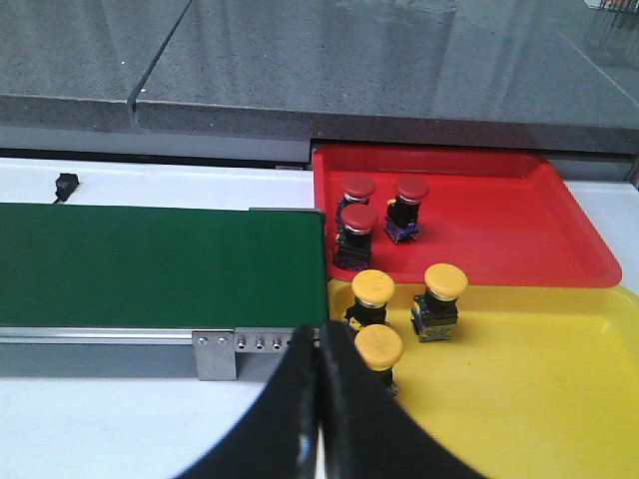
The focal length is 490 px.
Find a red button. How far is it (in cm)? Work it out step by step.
Location: (357, 217)
Edge pixels: (340, 217), (376, 217)
Size in the image = 376 - 340 = 36 px
Actual size ≈ 3.6 cm
Depth = focal length · actual size / size in the image = 490 · 3.6 / 36 = 49.0 cm
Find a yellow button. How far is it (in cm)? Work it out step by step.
Location: (377, 343)
Edge pixels: (362, 329), (395, 362)
Size in the image = √((395 - 362)² + (362 - 329)²) = 47 px
Actual size ≈ 3.6 cm
Depth = focal length · actual size / size in the image = 490 · 3.6 / 47 = 37.5 cm
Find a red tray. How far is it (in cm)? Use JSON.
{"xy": [500, 217], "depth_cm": 62.4}
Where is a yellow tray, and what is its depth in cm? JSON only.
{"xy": [529, 394], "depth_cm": 43.9}
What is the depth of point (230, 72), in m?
0.680
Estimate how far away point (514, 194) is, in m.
0.664
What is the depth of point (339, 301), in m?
0.485
